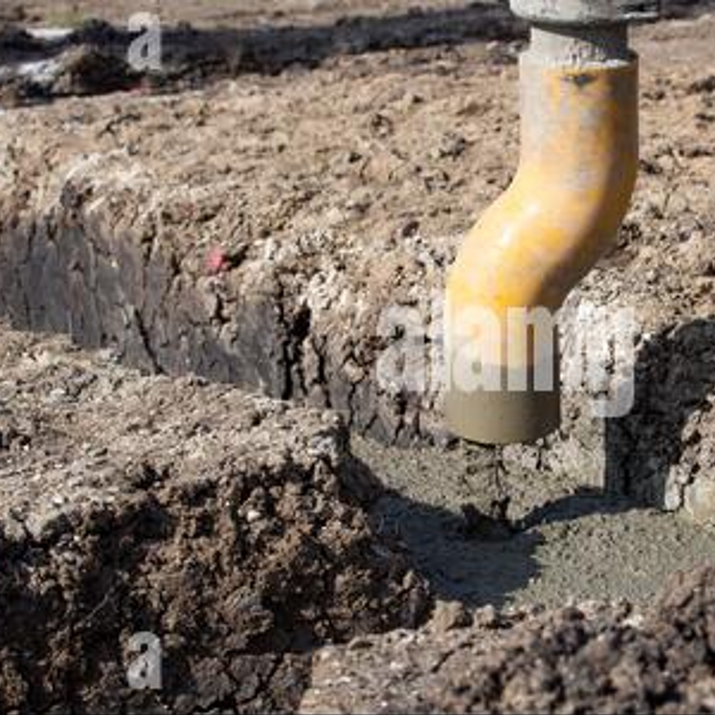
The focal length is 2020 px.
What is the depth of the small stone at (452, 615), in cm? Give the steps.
Edge pixels: (430, 617), (471, 617)
True size: about 7.3 cm
Size in the image = 471 - 430 = 41 px
Depth = focal length * true size / size in the image = 2020 * 7.3 / 41 = 359.7 cm
